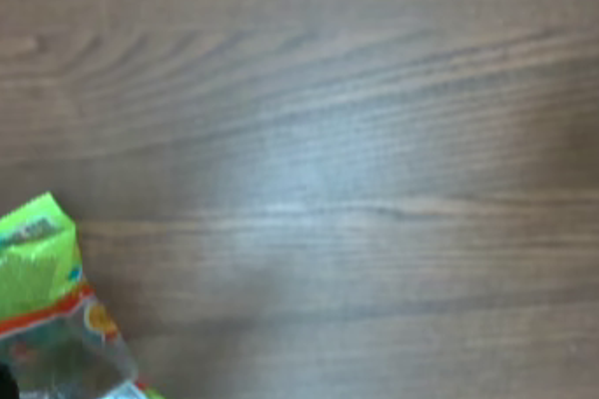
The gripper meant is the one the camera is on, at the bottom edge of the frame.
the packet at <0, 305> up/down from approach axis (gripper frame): Down: 11.9 centimeters.
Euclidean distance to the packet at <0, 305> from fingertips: 27.6 centimeters.
